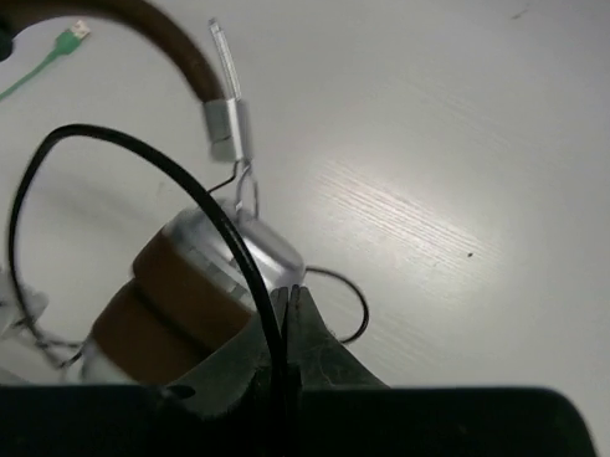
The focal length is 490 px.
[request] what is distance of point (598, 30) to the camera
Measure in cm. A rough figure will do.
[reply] roughly 49 cm
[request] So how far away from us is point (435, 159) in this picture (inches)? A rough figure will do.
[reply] roughly 18 in
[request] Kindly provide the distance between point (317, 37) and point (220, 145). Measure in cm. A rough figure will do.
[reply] roughly 29 cm
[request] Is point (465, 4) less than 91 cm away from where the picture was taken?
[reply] yes
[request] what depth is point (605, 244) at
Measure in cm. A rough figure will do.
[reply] roughly 46 cm
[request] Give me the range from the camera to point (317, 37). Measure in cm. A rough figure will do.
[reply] roughly 45 cm
